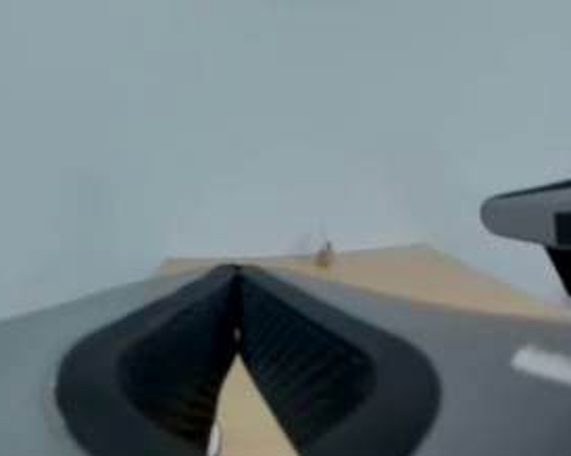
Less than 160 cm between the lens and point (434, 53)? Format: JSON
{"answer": true}
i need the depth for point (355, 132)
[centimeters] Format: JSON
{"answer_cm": 111}
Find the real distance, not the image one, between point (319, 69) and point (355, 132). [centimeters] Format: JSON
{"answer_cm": 26}
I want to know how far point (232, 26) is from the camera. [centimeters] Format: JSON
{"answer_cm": 92}
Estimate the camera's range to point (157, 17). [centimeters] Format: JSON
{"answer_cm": 85}
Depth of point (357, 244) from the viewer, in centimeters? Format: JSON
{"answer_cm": 121}
